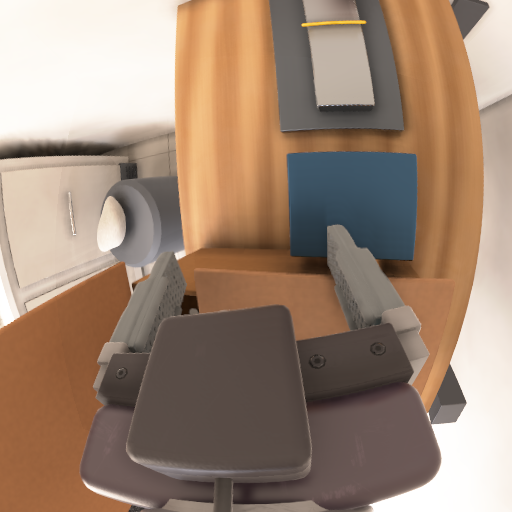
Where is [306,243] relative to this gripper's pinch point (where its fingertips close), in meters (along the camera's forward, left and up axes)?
(0.058, -0.046, 0.011)

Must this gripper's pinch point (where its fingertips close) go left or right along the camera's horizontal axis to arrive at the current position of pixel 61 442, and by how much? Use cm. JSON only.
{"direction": "left", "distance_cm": 13.3}

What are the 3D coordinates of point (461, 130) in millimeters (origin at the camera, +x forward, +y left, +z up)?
(203, -238, 145)

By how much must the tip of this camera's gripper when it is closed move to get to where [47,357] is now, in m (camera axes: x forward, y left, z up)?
(-0.041, 0.132, -0.065)

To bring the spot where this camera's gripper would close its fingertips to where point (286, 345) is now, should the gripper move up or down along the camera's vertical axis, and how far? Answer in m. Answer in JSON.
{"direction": "down", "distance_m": 0.016}

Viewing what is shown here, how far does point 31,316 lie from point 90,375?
2.84 inches

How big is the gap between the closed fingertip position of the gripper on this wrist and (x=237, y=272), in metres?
0.019

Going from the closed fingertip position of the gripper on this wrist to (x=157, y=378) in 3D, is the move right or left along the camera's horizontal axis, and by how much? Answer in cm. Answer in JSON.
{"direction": "left", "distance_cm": 1.7}

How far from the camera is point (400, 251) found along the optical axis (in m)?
0.191

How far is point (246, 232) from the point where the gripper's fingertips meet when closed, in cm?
16.7

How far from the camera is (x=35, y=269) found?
0.739 metres

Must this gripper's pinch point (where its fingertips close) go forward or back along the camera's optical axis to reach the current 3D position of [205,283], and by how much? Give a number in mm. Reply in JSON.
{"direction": "forward", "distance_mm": 22}

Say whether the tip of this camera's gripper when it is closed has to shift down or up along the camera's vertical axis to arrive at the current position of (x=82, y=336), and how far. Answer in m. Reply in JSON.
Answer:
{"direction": "down", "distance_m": 0.059}

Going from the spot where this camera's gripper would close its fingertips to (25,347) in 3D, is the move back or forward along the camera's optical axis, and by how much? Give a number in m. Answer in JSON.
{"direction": "back", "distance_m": 0.057}

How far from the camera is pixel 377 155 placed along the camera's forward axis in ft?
0.581

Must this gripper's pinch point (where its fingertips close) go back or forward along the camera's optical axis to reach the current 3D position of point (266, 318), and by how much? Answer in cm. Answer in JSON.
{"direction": "back", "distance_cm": 10.6}

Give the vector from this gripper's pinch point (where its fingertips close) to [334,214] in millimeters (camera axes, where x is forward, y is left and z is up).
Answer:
(43, -67, 35)

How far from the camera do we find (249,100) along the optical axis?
0.274m

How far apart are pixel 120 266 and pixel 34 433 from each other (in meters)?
0.157
